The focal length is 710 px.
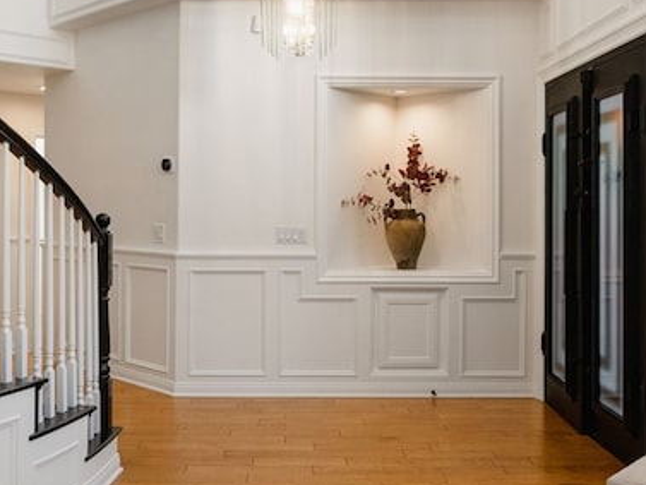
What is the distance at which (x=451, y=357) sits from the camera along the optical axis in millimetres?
5239

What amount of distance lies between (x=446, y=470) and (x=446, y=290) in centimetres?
170

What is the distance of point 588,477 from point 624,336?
75 centimetres

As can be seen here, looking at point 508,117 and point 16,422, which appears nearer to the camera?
point 16,422

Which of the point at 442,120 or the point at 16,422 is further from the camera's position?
the point at 442,120

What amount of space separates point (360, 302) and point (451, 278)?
685 mm

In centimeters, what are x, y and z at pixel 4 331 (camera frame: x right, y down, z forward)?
(-125, 35, 274)

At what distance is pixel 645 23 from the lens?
139 inches

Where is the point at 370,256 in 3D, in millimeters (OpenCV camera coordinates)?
(372, 103, 5550)

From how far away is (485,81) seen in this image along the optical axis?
5.14 m

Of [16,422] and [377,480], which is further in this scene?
[377,480]

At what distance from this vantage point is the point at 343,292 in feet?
17.1

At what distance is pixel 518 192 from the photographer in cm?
519

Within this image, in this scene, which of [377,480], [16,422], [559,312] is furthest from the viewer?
[559,312]

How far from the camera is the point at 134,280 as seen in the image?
5476 mm

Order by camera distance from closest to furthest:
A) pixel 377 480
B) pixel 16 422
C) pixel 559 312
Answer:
pixel 16 422, pixel 377 480, pixel 559 312

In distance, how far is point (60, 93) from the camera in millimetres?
5973

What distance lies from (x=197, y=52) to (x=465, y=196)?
7.45ft

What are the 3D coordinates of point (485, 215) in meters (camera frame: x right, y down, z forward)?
(1.20, -0.21, 5.23)

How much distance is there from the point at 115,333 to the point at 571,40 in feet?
13.1

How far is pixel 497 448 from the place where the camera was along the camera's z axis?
4.13m

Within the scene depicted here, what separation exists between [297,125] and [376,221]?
99 centimetres

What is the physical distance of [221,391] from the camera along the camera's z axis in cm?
516
